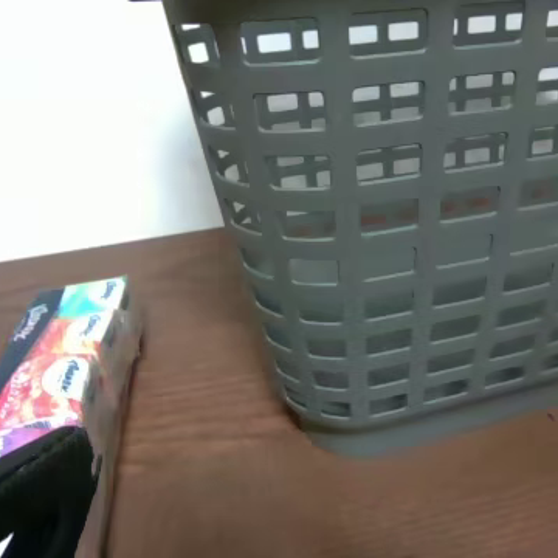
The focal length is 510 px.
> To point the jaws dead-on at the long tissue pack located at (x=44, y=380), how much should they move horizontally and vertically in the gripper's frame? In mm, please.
left by 173 millimetres, then down by 110 millimetres
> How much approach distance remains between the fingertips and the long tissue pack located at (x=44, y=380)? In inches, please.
~6.5 inches
